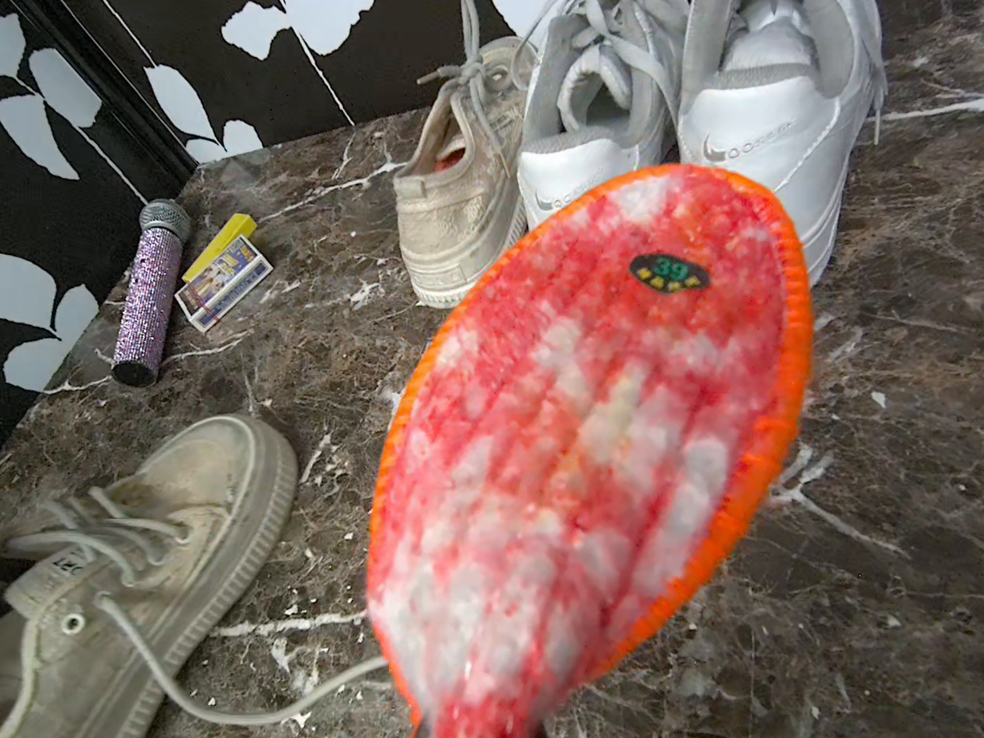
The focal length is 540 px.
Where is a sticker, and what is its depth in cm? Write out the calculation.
Position in the image: (668, 274)
Edges: (629, 265), (707, 284)
Size in the image = √((707 - 629)² + (284 - 265)²) = 80 px
Real size ≈ 1.7 cm
Distance from the camera = focal length · real size / size in the image = 540 · 1.7 / 80 = 11.5 cm
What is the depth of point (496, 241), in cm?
37.0
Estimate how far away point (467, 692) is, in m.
0.08
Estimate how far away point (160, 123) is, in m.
0.71
